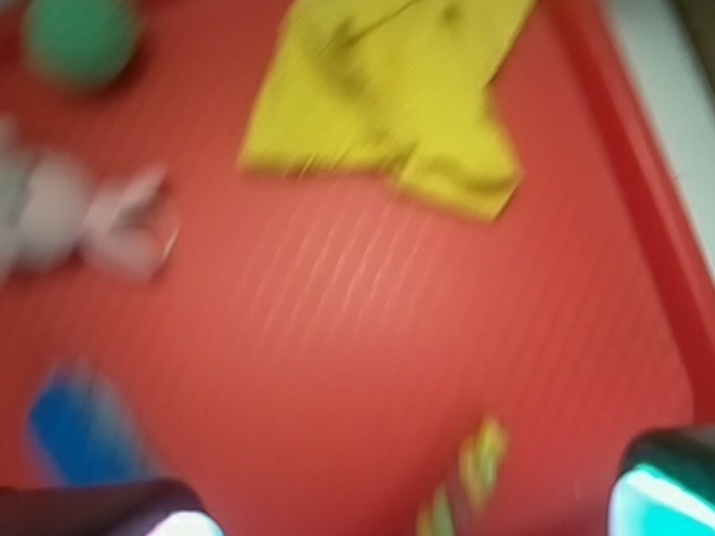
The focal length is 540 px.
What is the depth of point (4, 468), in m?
0.206
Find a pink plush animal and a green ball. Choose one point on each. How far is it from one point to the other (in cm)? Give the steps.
Pink plush animal: pixel (13, 208), depth ≈ 18.6 cm
Green ball: pixel (82, 30), depth ≈ 18.9 cm
Gap across the image ≈ 7.2 cm
Depth gap = 18.9 - 18.6 = 0.3 cm
Total distance = sqrt(gap across the image^2 + depth gap^2) = sqrt(7.2^2 + 0.3^2) = 7.2 cm
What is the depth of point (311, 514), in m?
0.214
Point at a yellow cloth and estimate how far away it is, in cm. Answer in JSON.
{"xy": [395, 43], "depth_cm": 21.5}
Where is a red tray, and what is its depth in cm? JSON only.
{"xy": [330, 327], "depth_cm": 22.0}
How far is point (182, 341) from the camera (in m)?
0.215
